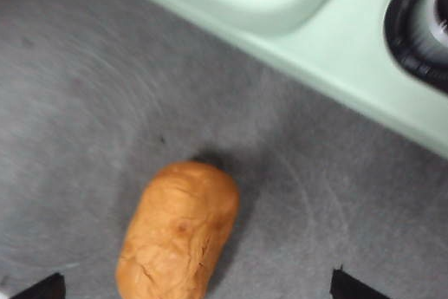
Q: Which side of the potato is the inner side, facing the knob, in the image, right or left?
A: Right
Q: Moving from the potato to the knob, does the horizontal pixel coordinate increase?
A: Yes
